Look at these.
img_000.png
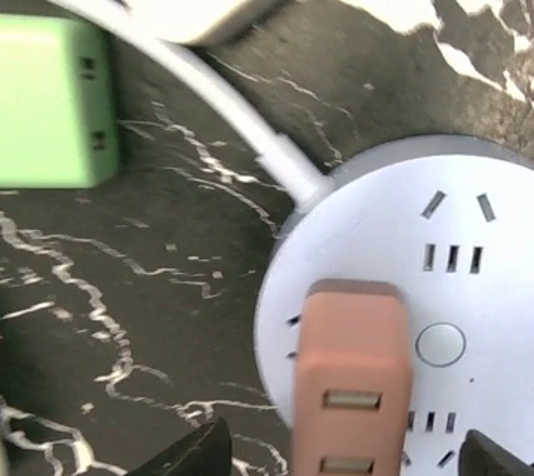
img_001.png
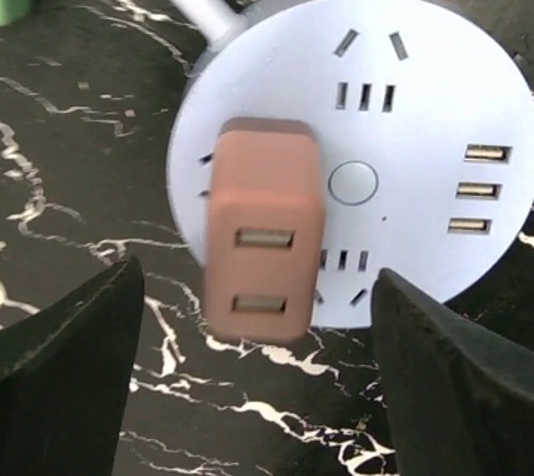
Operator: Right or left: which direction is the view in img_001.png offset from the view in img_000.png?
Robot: right
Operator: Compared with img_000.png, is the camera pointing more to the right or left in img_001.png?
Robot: right
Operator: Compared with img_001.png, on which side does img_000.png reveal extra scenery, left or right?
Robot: left
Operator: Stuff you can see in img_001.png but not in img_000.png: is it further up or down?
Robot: down
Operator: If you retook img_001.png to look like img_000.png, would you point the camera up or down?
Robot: up
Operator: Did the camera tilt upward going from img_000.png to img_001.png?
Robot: no
